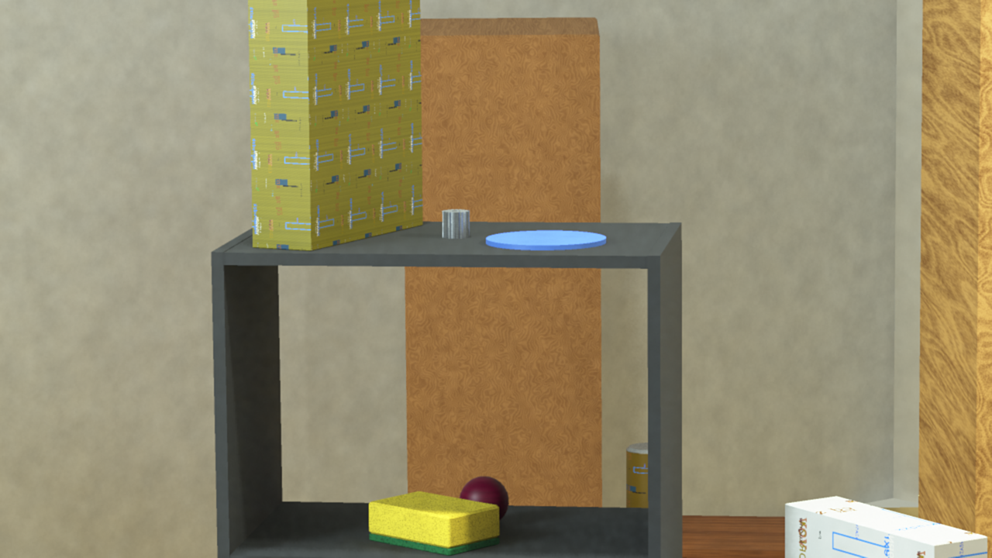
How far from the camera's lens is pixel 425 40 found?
5.564 metres

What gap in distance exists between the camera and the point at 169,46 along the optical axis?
609.2 cm

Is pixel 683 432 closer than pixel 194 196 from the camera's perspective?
No

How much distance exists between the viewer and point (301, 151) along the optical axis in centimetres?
271.0

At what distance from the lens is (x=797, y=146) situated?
7.112 m

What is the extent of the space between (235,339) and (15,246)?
323.4cm

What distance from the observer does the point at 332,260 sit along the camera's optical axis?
8.869 ft

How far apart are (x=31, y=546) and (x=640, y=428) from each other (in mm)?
1461

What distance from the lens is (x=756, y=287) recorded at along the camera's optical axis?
7077 millimetres

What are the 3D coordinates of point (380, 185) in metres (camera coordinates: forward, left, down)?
(2.815, 0.097, -0.079)

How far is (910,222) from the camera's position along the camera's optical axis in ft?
23.902

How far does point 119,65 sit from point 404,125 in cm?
325.0

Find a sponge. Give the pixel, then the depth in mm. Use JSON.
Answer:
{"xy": [434, 523], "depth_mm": 2745}

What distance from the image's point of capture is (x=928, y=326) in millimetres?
4129

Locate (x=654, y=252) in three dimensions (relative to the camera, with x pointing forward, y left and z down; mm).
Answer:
(2688, -128, -22)

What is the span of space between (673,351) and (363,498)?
3.712m

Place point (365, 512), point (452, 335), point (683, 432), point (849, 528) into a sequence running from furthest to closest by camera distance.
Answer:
point (683, 432)
point (452, 335)
point (365, 512)
point (849, 528)

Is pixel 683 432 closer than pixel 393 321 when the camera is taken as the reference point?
No
